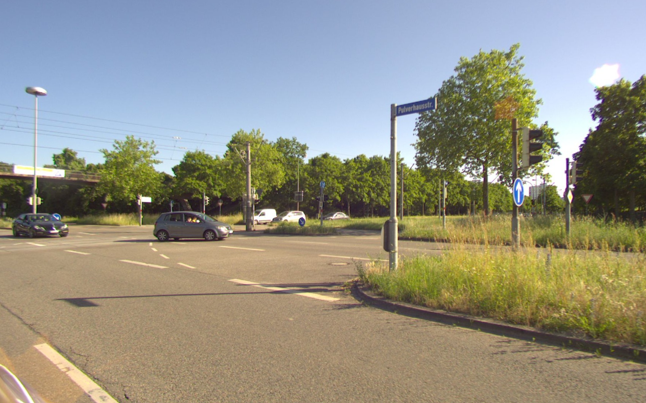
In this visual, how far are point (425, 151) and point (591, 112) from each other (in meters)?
15.1

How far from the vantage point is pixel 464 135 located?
27745mm

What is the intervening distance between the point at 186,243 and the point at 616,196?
44.4 meters

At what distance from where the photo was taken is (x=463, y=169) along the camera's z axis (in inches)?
1282

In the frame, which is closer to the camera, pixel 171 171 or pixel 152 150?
pixel 152 150

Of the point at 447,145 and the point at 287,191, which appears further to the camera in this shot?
the point at 287,191

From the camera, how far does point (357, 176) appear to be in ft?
234

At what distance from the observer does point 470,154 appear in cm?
3087

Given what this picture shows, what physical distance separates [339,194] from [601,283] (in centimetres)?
7035

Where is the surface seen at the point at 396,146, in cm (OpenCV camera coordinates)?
(138, -101, 715)

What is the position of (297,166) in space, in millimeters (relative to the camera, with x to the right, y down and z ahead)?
(-4544, -5992, 67598)

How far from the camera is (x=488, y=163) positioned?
2676 cm

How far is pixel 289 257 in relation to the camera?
12.6 m

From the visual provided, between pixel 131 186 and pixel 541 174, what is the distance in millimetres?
42549

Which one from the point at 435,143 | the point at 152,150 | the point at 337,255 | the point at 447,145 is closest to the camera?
the point at 337,255

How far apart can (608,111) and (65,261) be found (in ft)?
120

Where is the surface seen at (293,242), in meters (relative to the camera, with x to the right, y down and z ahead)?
(-1.50, 2.03, 19.45)

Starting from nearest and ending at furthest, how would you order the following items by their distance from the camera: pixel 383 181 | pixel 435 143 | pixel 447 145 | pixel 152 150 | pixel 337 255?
1. pixel 337 255
2. pixel 447 145
3. pixel 435 143
4. pixel 152 150
5. pixel 383 181

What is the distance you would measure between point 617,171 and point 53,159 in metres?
93.8

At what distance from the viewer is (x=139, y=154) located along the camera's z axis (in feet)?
161

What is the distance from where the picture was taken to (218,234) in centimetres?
2069

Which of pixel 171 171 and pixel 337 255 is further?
pixel 171 171

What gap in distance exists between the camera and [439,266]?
7146 mm
